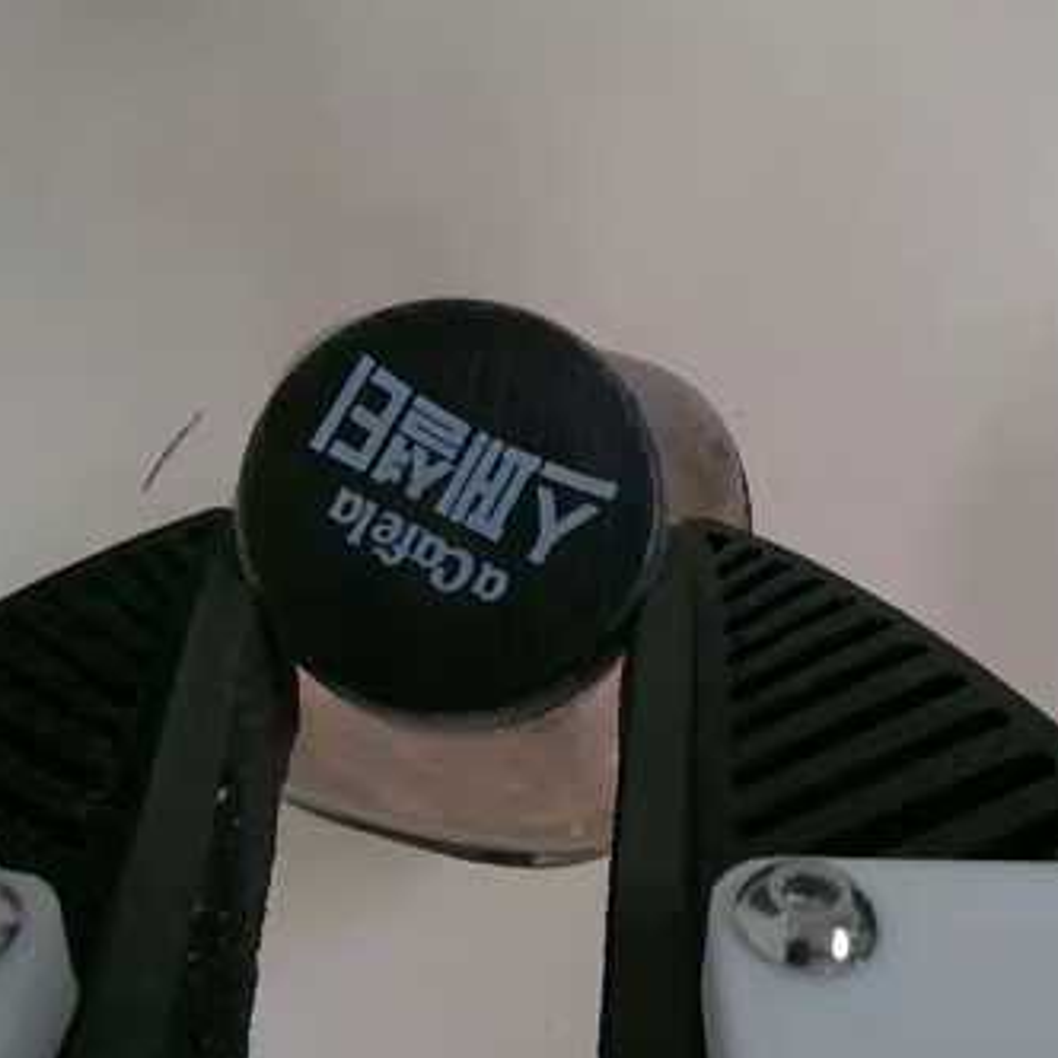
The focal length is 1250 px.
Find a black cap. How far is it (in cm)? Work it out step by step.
Pixel: (450, 508)
Endpoints: (239, 479), (662, 539)
Apparent span = √((662 - 239)² + (539 - 479)²) = 427 px
Real span ≈ 3.8 cm
Depth = focal length × real span / apparent span = 1250 × 3.8 / 427 = 11.1 cm
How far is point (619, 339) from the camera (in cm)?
30.5
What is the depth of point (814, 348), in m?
0.305
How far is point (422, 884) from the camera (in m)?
0.267
